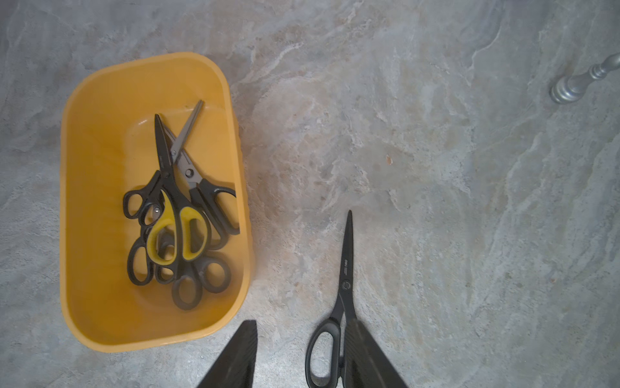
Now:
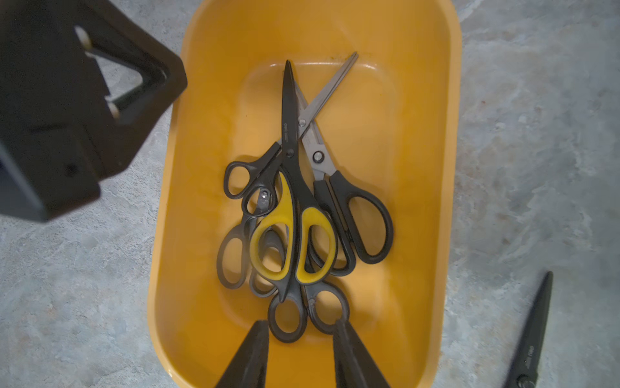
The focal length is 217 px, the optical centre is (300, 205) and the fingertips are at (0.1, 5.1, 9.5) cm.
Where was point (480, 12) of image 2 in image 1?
[283, 61]
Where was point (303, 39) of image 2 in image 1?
[164, 98]
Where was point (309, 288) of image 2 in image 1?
[197, 264]
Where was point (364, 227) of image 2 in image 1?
[229, 211]
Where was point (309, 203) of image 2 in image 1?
[184, 205]
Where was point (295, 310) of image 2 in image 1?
[192, 284]
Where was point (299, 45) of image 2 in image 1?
[163, 102]
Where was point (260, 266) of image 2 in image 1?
[158, 259]
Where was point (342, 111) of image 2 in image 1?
[203, 138]
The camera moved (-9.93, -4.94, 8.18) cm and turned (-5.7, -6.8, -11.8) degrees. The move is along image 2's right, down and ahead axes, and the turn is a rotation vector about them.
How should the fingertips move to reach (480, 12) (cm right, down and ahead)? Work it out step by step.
Same point in image 1: (283, 61)
Lens distortion: small
With the camera's turn undone = (283, 61) rotated by (5.7, 6.8, 11.8) degrees = (343, 29)
Disparity in x = 343 - 480 = -137 px
Pixels from centre = 343 - 300 = 43 px
Depth = (focal length · move right - pixels from centre · move ahead) / disparity = (217 · (-9.93) - 43 · 8.18) / (-137) = (-2154.81 - 351.74) / (-137) = -2506.55 / (-137) = 18.3 cm
Right of the camera ≈ 15.2 cm
Down from the camera ≈ -15.2 cm
From the fingertips = (right, down, depth) - fingertips = (15.2, -15.2, 18.3) - (0.1, 5.1, 9.5) = (15.1, -20.3, 8.8) cm
Between the fingers? no
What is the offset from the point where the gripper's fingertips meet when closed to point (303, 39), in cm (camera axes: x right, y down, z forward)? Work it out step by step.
Same point in image 1: (164, 98)
Lens distortion: small
With the camera's turn undone = (164, 98) rotated by (5.7, 6.8, 11.8) degrees = (217, 54)
Disparity in x = 217 - 303 = -86 px
Pixels from centre = 217 - 300 = -83 px
Depth = (focal length · move right - pixels from centre · move ahead) / disparity = (217 · (-9.93) - (-83) · 8.18) / (-86) = (-2154.81 - (-678.94)) / (-86) = -1475.87 / (-86) = 17.2 cm
Right of the camera ≈ 0.2 cm
Down from the camera ≈ -12.2 cm
From the fingertips = (right, down, depth) - fingertips = (0.2, -12.2, 17.2) - (0.1, 5.1, 9.5) = (0.1, -17.3, 7.7) cm
Between the fingers? no
